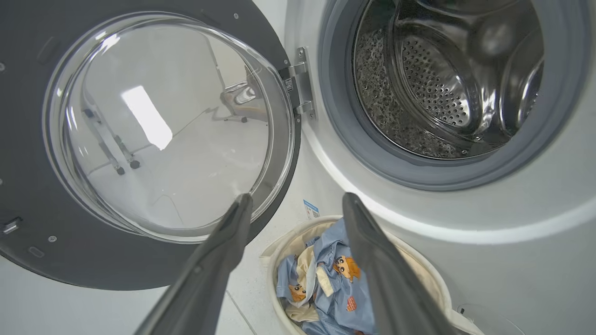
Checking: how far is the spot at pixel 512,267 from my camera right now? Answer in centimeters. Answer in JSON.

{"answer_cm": 27.7}

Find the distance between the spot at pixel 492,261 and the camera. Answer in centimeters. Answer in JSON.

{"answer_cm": 29.6}

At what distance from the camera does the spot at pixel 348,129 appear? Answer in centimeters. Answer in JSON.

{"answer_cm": 42.5}

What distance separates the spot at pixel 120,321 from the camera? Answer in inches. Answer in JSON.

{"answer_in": 23.0}

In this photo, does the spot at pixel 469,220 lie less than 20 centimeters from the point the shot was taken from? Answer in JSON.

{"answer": false}

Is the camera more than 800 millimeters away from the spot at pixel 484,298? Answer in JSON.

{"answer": false}

